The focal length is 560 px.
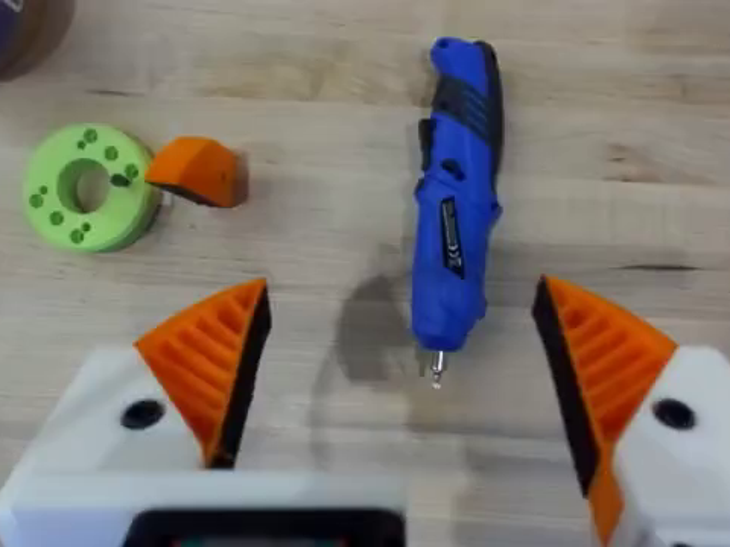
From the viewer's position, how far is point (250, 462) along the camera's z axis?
1.288 ft

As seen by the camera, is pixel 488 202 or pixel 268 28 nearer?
pixel 488 202

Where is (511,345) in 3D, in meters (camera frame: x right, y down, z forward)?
(0.101, 0.050, 0.379)

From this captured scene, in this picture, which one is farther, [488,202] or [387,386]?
[387,386]

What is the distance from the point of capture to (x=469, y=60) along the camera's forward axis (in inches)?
13.94

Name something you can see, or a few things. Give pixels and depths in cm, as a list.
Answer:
- blue screwdriver [455,198]: 34.5 cm

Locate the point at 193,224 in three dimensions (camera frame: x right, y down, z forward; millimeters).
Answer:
(-121, -35, 401)

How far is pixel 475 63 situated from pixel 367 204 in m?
0.118

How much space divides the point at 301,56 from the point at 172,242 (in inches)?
6.36

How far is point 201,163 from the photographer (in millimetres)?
339

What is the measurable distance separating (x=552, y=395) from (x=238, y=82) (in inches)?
12.30

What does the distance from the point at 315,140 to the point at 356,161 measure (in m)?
0.033

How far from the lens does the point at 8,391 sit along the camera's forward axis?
0.409 meters

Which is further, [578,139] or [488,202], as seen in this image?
[578,139]

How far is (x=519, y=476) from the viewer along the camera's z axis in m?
0.376

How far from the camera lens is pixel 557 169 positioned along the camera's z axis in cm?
38.1

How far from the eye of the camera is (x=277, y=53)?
40.1 centimetres

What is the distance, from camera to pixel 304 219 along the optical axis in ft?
1.295
